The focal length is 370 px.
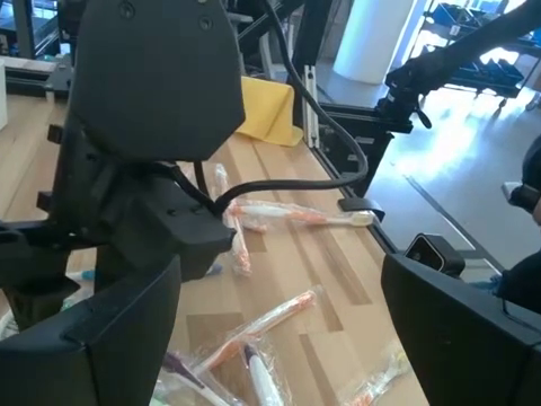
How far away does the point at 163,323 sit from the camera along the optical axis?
0.089 m

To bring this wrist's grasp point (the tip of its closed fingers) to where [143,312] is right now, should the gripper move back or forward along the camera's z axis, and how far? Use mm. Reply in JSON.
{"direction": "back", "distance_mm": 34}

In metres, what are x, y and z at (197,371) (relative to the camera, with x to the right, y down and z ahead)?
(-0.051, 0.117, 0.250)

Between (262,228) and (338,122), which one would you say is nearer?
(262,228)

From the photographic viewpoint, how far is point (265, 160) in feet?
1.803

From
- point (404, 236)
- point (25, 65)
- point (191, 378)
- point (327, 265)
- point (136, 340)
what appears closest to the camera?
point (136, 340)

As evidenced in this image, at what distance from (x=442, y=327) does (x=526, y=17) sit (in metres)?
0.818

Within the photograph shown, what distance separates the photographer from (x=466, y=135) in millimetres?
3808

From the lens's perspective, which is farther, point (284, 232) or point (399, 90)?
point (399, 90)

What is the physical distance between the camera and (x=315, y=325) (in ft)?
1.031

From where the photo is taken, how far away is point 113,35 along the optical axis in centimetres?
12.4

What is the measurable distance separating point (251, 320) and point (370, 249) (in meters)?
0.181

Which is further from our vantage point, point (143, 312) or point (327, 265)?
point (327, 265)

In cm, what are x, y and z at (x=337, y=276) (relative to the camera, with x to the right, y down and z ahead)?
(6.8, 7.5, 37.2)

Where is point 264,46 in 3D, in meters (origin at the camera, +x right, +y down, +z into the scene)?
(-0.011, -0.270, 0.633)

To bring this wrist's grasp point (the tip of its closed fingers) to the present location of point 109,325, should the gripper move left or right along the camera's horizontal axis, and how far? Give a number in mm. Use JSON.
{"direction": "left", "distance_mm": 33}

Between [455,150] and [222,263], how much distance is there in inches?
138.18

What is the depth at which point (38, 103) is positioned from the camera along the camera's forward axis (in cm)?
54.9

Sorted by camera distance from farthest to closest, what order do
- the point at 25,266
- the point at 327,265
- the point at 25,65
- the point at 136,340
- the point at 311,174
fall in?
1. the point at 25,65
2. the point at 311,174
3. the point at 327,265
4. the point at 25,266
5. the point at 136,340

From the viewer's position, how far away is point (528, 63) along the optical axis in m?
4.348

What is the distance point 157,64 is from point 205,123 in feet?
0.092

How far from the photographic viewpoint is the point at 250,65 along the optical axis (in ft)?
2.120

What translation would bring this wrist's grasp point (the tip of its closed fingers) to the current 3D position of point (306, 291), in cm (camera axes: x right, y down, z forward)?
(2.8, 6.3, 23.6)

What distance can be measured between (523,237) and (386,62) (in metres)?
2.205

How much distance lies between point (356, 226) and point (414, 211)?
1990 mm

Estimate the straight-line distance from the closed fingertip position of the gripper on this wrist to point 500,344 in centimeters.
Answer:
5.7

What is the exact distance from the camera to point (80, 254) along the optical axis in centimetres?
32.0
